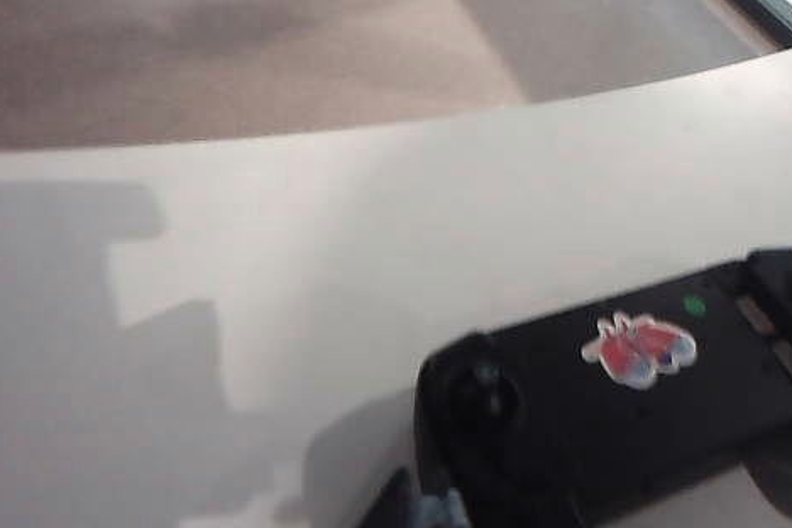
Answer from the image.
**Question:** Operator question: is the red cartoon sticker on the right of the gripper? Return a boolean.
**Answer:** True

**Question:** 120 millimeters forward along the gripper axis — would that still leave it short of the red cartoon sticker? Return a boolean.
**Answer:** True

